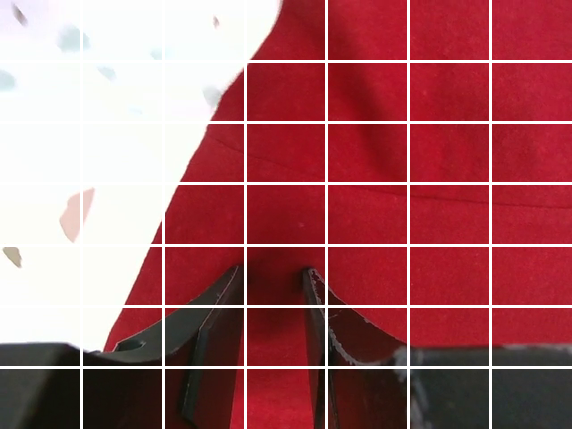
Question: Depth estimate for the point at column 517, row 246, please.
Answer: 14.4 centimeters

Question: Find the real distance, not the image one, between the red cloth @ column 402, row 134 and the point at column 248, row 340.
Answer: 10.7 centimeters

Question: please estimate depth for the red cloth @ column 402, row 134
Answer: 13.1 centimeters

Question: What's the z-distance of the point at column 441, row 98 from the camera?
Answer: 12.9 centimeters

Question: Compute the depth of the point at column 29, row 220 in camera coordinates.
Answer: 14.6 centimeters

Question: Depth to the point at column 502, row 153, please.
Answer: 13.5 centimeters

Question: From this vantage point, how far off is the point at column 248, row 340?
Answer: 15.3 centimeters

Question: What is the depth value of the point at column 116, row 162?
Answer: 14.0 centimeters

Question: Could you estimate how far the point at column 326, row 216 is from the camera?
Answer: 13.9 centimeters

